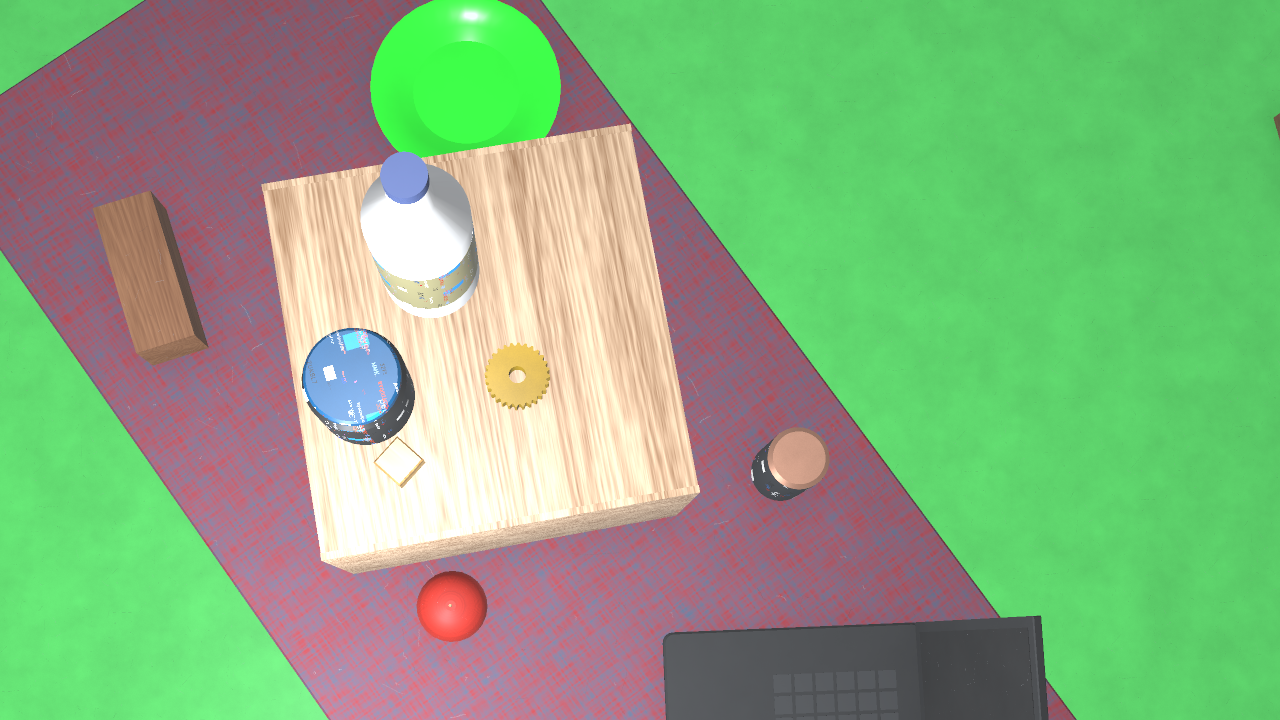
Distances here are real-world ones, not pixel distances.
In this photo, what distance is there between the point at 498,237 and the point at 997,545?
3.858ft

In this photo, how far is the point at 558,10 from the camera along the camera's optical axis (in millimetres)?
2528

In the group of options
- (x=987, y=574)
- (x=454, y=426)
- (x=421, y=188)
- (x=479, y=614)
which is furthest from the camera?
(x=987, y=574)

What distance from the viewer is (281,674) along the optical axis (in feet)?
7.796

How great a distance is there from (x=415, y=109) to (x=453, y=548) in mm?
430

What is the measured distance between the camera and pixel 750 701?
1681 millimetres

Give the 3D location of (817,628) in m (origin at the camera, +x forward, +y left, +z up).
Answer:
(1.694, -0.160, -0.242)

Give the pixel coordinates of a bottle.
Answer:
(421, 236)

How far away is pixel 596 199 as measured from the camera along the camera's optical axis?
1.492 meters

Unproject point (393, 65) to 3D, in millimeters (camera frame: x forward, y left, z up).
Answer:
(1750, 229, 274)

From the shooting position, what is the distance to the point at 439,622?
5.368 ft

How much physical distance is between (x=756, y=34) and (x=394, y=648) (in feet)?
3.827

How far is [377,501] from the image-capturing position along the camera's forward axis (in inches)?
56.96

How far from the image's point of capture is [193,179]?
173.8 centimetres

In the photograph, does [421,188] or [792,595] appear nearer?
[421,188]

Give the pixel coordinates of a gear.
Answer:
[510, 364]

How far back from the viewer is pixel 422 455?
1454 mm

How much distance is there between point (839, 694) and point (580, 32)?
3.770 feet

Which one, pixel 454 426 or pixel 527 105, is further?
pixel 527 105
